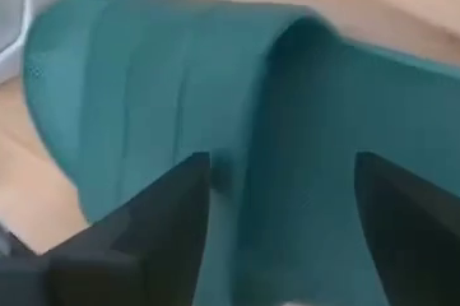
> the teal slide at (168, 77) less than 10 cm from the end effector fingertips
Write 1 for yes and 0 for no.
1
